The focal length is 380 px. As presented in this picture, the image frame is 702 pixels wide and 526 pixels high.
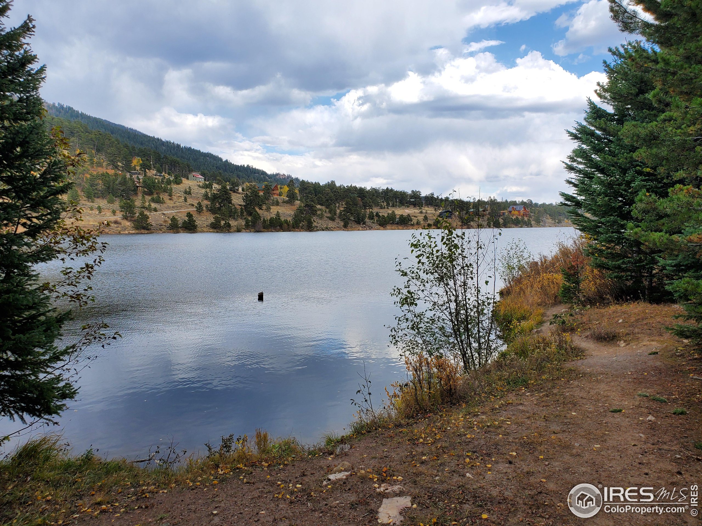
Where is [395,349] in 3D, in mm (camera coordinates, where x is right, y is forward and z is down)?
(1648, 13875, 3191)

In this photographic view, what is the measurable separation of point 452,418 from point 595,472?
2.75 meters

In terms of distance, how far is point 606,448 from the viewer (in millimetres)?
5043

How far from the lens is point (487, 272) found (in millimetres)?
27578

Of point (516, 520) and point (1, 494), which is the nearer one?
point (516, 520)

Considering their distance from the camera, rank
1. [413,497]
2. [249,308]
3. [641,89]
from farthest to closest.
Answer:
1. [249,308]
2. [641,89]
3. [413,497]

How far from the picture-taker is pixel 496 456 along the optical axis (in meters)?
5.32

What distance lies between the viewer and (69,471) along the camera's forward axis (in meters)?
6.11

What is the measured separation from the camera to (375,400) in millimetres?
10180

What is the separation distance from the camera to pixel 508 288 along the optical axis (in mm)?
21781

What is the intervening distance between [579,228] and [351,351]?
1016cm

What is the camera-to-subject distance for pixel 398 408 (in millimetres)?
8305

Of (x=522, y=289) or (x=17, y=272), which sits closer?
(x=17, y=272)

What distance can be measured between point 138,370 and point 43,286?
680 cm

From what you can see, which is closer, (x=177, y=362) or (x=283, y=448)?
(x=283, y=448)

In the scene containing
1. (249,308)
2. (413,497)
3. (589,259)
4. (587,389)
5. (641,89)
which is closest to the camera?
(413,497)

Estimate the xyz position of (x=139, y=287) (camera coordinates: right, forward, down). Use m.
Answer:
(-14.07, 25.17, 1.62)

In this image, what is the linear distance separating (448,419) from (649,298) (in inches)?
386

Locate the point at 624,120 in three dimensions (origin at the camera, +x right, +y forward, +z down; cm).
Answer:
(957, 1321, -501)

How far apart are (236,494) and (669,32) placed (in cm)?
1271

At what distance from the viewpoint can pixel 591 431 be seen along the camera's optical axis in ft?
18.3

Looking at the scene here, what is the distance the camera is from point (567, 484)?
14.5 feet

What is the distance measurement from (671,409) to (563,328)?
21.5ft
